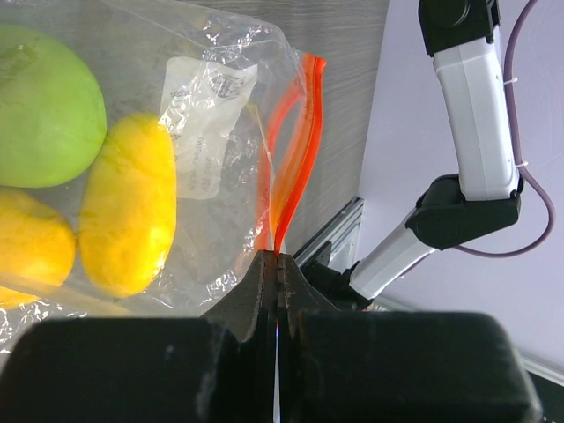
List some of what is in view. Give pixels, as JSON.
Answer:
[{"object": "orange zipper strip", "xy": [295, 159]}, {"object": "green apple", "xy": [40, 106]}]

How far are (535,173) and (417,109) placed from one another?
0.266 metres

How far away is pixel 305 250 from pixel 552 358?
682 millimetres

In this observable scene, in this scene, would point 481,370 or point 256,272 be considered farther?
point 256,272

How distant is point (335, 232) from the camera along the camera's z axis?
80.8cm

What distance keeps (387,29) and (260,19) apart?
0.452 meters

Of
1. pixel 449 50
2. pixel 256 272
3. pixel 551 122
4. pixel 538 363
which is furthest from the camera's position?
pixel 538 363

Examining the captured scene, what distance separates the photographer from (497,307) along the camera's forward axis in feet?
2.789

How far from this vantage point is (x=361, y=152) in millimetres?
812

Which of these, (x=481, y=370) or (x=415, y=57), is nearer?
(x=481, y=370)

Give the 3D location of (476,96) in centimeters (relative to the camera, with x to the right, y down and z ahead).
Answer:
(19.6, -11.9, 34.7)

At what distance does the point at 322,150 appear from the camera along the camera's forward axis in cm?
61.4

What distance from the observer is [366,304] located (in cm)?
63.3

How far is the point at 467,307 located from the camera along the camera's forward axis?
2.934 feet

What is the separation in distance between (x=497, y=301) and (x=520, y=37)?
59.0cm

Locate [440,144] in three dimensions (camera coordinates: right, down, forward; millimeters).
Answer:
(347, -153, 760)

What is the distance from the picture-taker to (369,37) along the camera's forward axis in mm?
641

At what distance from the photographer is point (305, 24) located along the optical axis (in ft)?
1.471
